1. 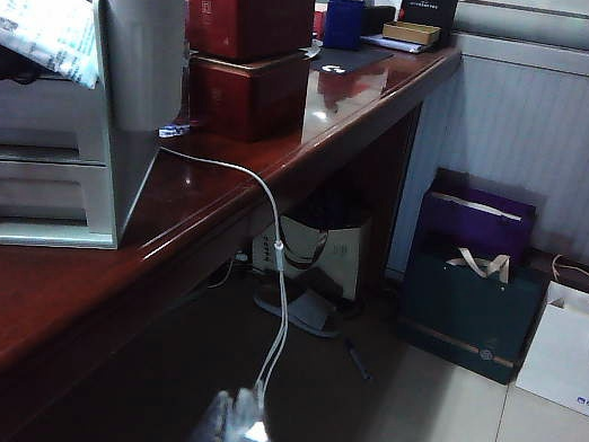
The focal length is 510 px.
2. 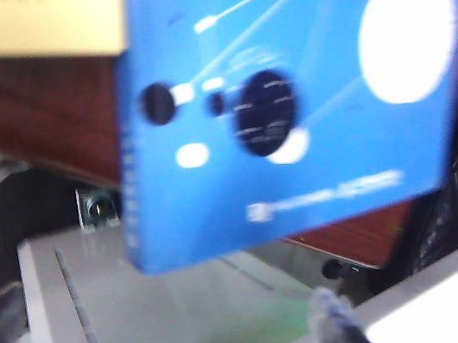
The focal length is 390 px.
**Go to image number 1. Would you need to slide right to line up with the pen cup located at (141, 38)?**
Nope.

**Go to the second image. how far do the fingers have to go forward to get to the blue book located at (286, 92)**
0.068 m.

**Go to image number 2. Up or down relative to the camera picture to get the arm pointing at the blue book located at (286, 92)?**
Up.

